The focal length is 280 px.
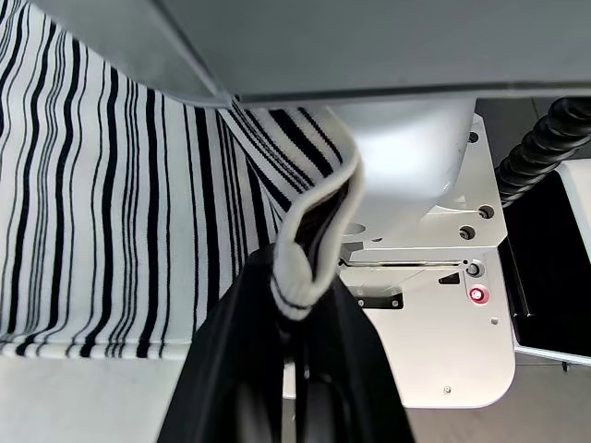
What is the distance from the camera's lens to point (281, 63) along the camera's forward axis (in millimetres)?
56

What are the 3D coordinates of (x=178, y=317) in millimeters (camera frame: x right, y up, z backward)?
(-48, -33, -114)

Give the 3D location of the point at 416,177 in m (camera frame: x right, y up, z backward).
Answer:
(0.050, 0.025, -0.117)

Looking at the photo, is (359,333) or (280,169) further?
(280,169)

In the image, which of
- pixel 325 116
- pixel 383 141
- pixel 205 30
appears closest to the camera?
pixel 205 30

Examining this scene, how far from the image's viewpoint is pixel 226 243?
111 millimetres

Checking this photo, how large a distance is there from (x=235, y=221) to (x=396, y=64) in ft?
0.279

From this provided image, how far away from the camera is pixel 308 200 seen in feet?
0.235

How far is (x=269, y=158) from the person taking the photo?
0.083 metres

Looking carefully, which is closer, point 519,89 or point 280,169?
point 519,89

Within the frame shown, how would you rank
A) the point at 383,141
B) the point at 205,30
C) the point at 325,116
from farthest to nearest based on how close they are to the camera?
the point at 383,141 → the point at 325,116 → the point at 205,30

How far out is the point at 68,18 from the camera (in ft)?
0.170

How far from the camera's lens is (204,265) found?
0.362 ft

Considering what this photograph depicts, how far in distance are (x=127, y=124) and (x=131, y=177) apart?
29 millimetres

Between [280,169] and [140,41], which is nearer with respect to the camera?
[140,41]

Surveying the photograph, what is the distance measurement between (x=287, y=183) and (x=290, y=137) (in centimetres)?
1.5

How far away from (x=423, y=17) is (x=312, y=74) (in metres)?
0.022

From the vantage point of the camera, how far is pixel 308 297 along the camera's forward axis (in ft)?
0.205

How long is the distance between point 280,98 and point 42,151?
0.459 feet

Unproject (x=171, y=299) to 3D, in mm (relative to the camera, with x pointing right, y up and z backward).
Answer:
(-52, -26, -117)

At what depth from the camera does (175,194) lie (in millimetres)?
127

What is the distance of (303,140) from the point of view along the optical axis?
0.252 ft
